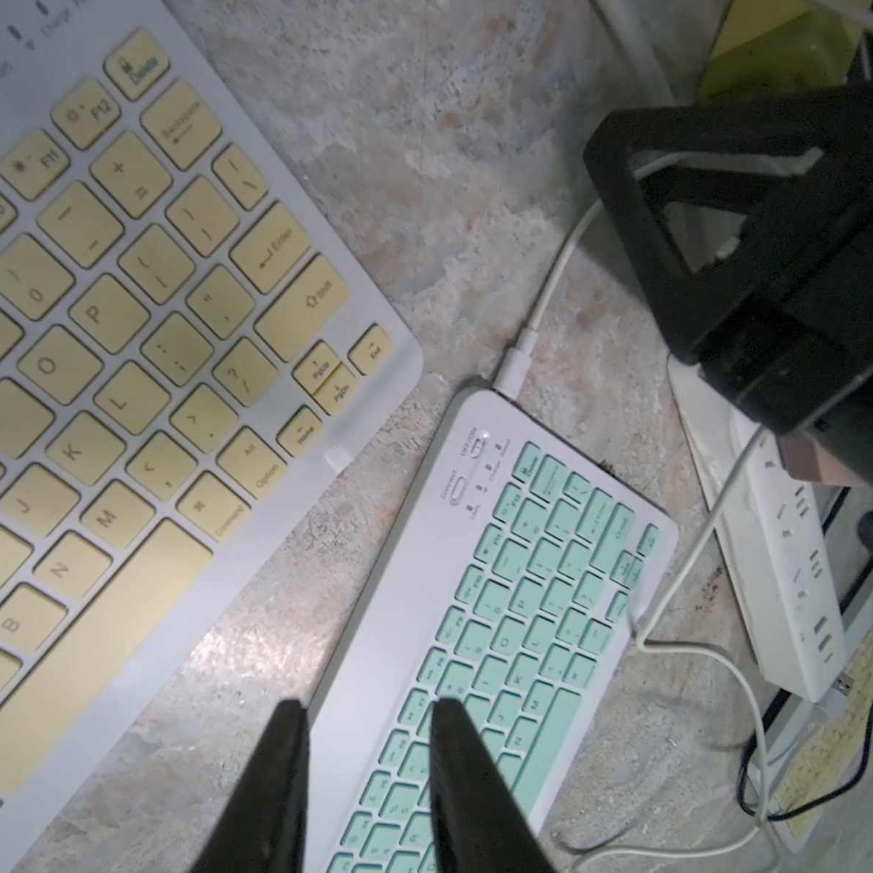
The arm's lateral step to align the jaws with the white power strip @ <770, 525> is 7.6 inches to the right.
The fingertips would draw even with the white power strip @ <770, 525> after a forward move of 5.1 inches.
